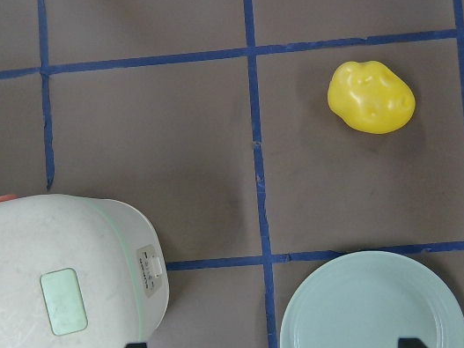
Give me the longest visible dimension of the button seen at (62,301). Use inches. ~1.8 in
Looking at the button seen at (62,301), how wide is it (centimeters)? ~2.6 cm
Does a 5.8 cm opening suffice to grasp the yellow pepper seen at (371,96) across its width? Nope
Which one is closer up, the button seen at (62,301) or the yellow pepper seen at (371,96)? The button
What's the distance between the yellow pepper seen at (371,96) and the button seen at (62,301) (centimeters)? ~34.1 cm
